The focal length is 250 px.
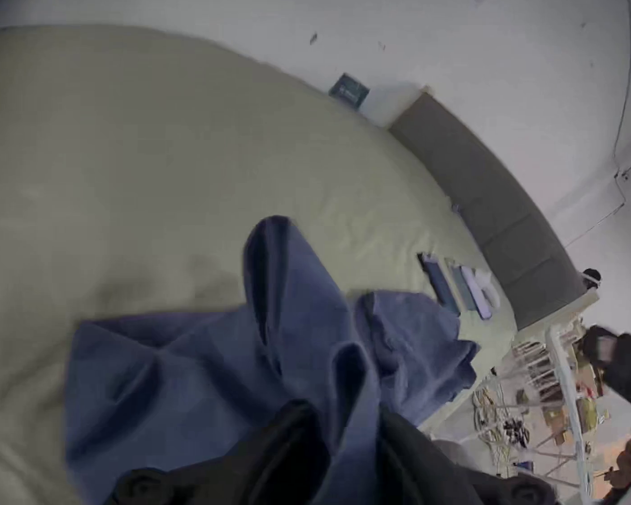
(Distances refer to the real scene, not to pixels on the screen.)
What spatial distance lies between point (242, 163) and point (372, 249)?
213 mm

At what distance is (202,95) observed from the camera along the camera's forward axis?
1.157 ft

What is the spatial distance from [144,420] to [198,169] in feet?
0.768

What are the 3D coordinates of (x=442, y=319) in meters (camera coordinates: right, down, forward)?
(0.168, 0.086, 0.300)

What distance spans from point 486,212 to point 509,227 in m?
0.100

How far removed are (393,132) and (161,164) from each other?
116.3 cm

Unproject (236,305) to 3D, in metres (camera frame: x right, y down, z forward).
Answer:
(-0.061, 0.039, 0.186)

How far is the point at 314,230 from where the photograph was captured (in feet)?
1.001

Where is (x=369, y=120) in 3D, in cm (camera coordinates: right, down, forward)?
(24.2, -63.4, 110.3)

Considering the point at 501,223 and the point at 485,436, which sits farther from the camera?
the point at 485,436

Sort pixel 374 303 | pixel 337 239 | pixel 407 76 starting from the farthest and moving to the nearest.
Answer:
1. pixel 407 76
2. pixel 337 239
3. pixel 374 303

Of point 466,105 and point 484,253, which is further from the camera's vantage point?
point 466,105

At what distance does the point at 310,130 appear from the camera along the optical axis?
1.693 ft

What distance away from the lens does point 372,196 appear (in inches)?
19.18

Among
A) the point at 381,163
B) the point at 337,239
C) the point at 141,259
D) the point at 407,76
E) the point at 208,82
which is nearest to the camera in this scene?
the point at 141,259

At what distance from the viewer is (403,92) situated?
1095mm

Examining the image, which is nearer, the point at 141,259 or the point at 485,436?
the point at 141,259

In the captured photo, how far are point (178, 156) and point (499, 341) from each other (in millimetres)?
742

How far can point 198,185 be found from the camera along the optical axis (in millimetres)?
236

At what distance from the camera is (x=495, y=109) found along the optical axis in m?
1.241

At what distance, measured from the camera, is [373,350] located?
0.740ft

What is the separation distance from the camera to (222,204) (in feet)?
0.791

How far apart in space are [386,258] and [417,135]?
91.2 cm
